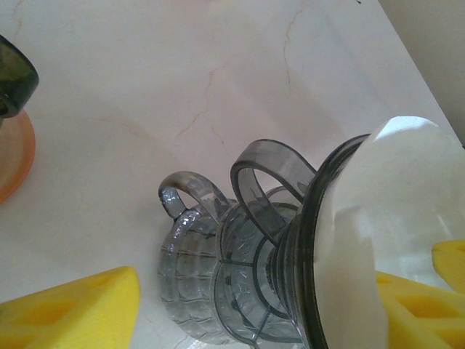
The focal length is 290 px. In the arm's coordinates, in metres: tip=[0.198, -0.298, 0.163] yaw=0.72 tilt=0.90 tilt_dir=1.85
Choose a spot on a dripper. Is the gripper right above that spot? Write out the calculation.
Dripper: at (226, 284)
Going straight down, the gripper lands at: (146, 278)
Error right in the image ≈ 0.021 m
Error up in the image ≈ -0.002 m
Image right, in the arm's axes = (cos(yaw), sin(yaw)) = (cos(0.72), sin(0.72)) = (0.752, 0.659)
Image up, in the arm's axes = (-sin(yaw), cos(yaw)) = (-0.659, 0.752)
Move = error right × image right + error up × image up = 0.021 × (0.752, 0.659) + (-0.002) × (-0.659, 0.752) = (0.017, 0.012) m
Goal = tip + move = (0.198, -0.298) + (0.017, 0.012) = (0.215, -0.286) m
Length of the move = √(0.017² + 0.012²) = 0.021 m
Lined up (within 0.02 m)? 0.021 ≥ 0.02, so no
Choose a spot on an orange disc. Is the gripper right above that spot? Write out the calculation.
Orange disc: at (11, 155)
Going straight down, the gripper lands at: (146, 278)
Error right in the image ≈ -0.099 m
Error up in the image ≈ 0.078 m
Image right, in the arm's axes = (cos(yaw), sin(yaw)) = (cos(0.72), sin(0.72)) = (0.752, 0.659)
Image up, in the arm's axes = (-sin(yaw), cos(yaw)) = (-0.659, 0.752)
Move = error right × image right + error up × image up = -0.099 × (0.752, 0.659) + 0.078 × (-0.659, 0.752) = (-0.126, -0.007) m
Goal = tip + move = (0.198, -0.298) + (-0.126, -0.007) = (0.072, -0.305) m
Length of the move = √((-0.126)² + (-0.007)²) = 0.126 m
Lined up (within 0.02 m)? 0.126 ≥ 0.02, so no
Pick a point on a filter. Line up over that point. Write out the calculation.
Filter: at (385, 211)
Going straight down, the gripper lands at: (146, 278)
Error right in the image ≈ 0.068 m
Error up in the image ≈ 0.028 m
Image right, in the arm's axes = (cos(yaw), sin(yaw)) = (cos(0.72), sin(0.72)) = (0.752, 0.659)
Image up, in the arm's axes = (-sin(yaw), cos(yaw)) = (-0.659, 0.752)
Move = error right × image right + error up × image up = 0.068 × (0.752, 0.659) + 0.028 × (-0.659, 0.752) = (0.033, 0.066) m
Goal = tip + move = (0.198, -0.298) + (0.033, 0.066) = (0.231, -0.232) m
Length of the move = √(0.033² + 0.066²) = 0.074 m
Lined up before the move (within 0.02 m)? 0.074 ≥ 0.02, so no
